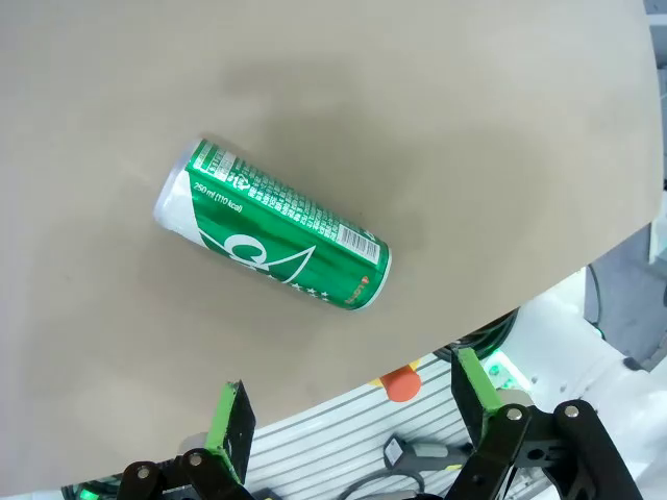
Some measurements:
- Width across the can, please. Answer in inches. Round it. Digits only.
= 2
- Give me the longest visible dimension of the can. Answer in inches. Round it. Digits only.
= 5
